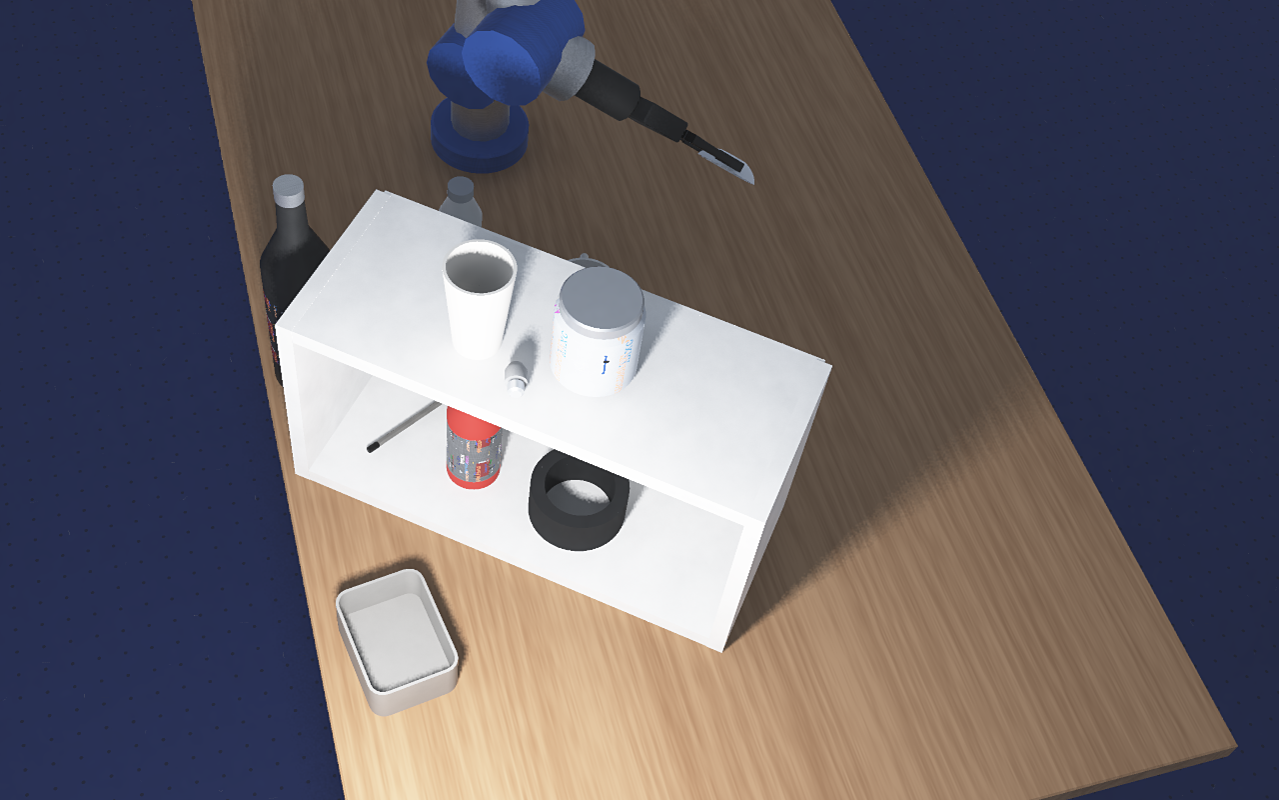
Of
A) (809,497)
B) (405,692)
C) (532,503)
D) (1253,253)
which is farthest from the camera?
(1253,253)

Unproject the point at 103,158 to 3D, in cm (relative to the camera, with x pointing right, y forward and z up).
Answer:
(-108.0, 303.5, 48.6)

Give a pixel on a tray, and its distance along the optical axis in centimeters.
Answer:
(397, 642), 153.9 centimeters

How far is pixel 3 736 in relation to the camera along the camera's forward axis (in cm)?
231.3

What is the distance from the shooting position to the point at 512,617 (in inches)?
61.96

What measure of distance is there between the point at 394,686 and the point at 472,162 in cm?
72.1

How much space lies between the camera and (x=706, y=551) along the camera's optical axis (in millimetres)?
1627

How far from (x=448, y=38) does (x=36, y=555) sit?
4.090ft

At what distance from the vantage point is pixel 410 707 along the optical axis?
150.2cm

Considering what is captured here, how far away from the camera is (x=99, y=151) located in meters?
3.045

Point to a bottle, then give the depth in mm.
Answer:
[472, 450], 1579 mm

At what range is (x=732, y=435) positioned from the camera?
142.3cm

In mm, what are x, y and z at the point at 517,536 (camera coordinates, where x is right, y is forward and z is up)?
(-131, 1612, -146)

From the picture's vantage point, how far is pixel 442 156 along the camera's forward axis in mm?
1941

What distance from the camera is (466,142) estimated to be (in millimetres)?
1926

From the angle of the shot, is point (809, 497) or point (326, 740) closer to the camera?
point (809, 497)

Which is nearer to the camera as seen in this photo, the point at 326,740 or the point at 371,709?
the point at 371,709

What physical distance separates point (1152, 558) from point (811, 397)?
151.9cm

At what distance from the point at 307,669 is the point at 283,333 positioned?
112.2 cm
